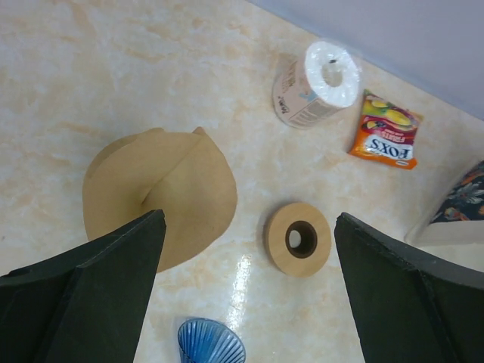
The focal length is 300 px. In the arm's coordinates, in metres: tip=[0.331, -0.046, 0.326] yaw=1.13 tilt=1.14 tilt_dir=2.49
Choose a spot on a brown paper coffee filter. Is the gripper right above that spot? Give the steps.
Brown paper coffee filter: at (177, 173)
Where the gripper would land: (204, 230)
Offset right in the picture ≈ -0.020 m
Offset up in the picture ≈ 0.046 m
Picture right, in the arm's axes = (cos(yaw), sin(yaw)) = (cos(1.13), sin(1.13)) = (0.427, 0.904)
Picture up, in the arm's axes = (-sin(yaw), cos(yaw)) = (-0.904, 0.427)
Move = offset right · picture right + offset up · picture up = -0.020 · (0.427, 0.904) + 0.046 · (-0.904, 0.427) = (-0.050, 0.002) m
New position = tip + move = (0.331, -0.046) + (-0.050, 0.002) = (0.281, -0.044) m
Length of the move = √((-0.050)² + 0.002²) = 0.050 m
Lined up (within 0.02 m)? 0.050 ≥ 0.02, so no
